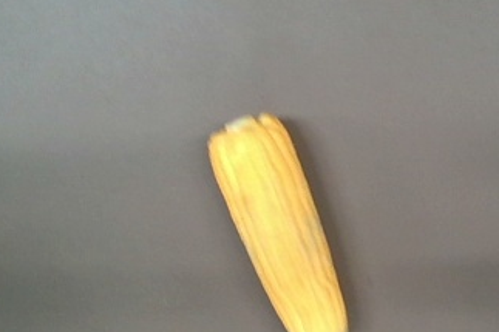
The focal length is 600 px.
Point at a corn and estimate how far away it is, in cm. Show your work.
Pixel: (261, 181)
Endpoints: (246, 247), (319, 221)
Span in the image = √((319 − 246)² + (247 − 221)²) = 77 px
True span ≈ 4.7 cm
Depth = focal length × true span / span in the image = 600 × 4.7 / 77 = 36.6 cm
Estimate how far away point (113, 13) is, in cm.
37.9
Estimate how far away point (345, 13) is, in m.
0.36
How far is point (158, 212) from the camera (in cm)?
41.2
